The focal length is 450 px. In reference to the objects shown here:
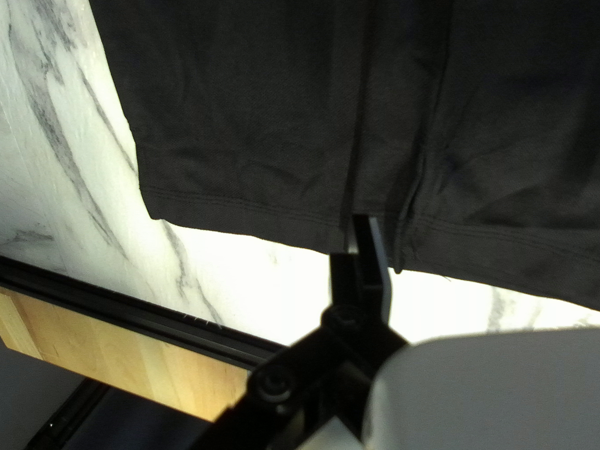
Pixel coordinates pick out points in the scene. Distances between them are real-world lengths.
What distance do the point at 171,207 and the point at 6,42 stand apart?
11.4 centimetres

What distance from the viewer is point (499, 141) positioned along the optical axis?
17.6 centimetres

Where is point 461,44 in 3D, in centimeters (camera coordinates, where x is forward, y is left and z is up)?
(16.1, -5.8, 6.4)

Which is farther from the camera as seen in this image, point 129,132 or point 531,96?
point 129,132

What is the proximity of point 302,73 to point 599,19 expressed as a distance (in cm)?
10.5

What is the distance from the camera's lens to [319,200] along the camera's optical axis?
222 millimetres

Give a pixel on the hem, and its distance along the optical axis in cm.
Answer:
(244, 208), 24.2 cm

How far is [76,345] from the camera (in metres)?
0.431

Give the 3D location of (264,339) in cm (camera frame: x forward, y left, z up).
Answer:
(30.8, 2.4, -7.8)

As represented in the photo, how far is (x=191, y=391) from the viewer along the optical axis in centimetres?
40.6

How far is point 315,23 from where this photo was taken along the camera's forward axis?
6.87 inches

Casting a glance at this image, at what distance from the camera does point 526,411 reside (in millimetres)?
63

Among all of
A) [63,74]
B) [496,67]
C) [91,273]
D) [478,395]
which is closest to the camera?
[478,395]

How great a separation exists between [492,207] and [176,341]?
0.771ft

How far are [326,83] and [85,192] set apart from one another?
17.7cm

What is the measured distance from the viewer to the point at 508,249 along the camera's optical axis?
20.0 cm

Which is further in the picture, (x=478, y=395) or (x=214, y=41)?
(x=214, y=41)

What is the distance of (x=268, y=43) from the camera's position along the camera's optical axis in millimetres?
186
